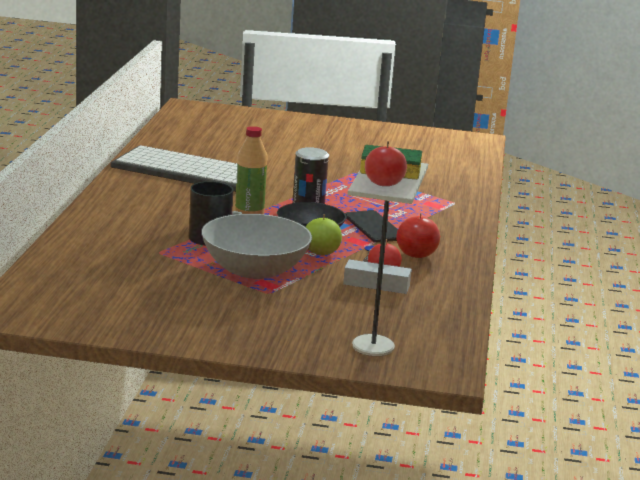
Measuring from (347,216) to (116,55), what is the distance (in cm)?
182.6

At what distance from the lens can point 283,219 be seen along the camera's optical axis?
8.102ft

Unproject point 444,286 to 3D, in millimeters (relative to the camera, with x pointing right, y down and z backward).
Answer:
(222, 83, -2405)

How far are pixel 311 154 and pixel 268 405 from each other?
3.467 ft

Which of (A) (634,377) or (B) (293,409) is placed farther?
(A) (634,377)

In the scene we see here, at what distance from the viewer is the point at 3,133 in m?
5.416

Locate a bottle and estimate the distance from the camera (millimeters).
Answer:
[251,174], 2611 millimeters

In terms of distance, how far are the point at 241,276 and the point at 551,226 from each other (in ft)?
8.816

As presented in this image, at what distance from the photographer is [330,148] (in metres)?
3.088

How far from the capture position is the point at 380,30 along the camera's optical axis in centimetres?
424.6

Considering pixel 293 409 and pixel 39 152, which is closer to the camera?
pixel 39 152

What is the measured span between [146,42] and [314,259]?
1957mm

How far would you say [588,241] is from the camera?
476.5cm

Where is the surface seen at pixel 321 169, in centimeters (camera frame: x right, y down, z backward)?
(0.3, -13.9, -265.2)

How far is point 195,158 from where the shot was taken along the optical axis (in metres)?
2.904

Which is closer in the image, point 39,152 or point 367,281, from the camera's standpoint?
point 367,281

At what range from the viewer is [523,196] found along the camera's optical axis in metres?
5.156

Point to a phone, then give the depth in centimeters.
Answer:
(371, 225), 263.4 centimeters

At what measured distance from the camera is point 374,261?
2.406 m
